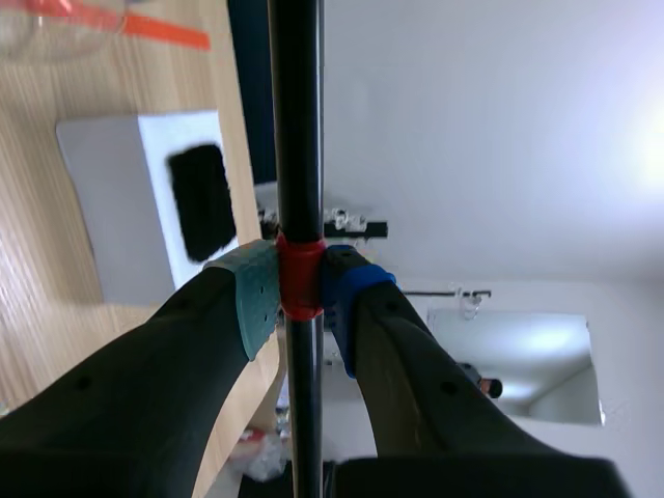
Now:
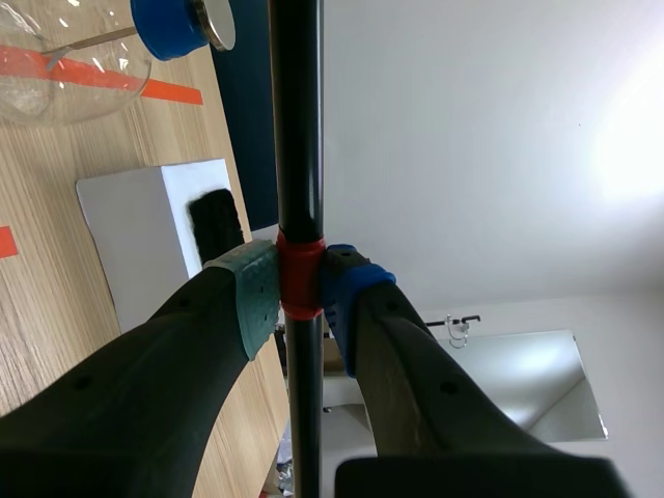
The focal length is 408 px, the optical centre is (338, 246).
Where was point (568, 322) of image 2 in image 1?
[584, 307]
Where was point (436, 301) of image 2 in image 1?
[451, 270]
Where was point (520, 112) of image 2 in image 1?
[565, 82]
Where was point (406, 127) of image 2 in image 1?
[440, 87]
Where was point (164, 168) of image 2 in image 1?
[141, 119]
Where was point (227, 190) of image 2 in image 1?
[216, 145]
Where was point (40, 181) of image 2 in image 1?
[15, 121]
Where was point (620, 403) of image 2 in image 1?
[624, 393]
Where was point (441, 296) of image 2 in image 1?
[457, 266]
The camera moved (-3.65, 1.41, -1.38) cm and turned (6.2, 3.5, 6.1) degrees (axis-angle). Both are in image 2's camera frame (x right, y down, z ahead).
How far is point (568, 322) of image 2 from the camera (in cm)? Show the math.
Same point in image 1: (584, 307)
Lens distortion: small
With the camera's turn undone = (584, 307) rotated by (-6.2, -3.5, -6.1) degrees = (563, 325)
Shift in x = 563 - 568 = -5 px, too small to triangulate
Depth ≈ 232.1 cm
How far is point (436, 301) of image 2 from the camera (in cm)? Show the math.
Same point in image 1: (451, 270)
Lens distortion: small
With the camera's turn undone = (451, 270) rotated by (-6.2, -3.5, -6.1) degrees = (430, 303)
Shift in x = 430 - 436 = -6 px, too small to triangulate
Depth ≈ 233.7 cm
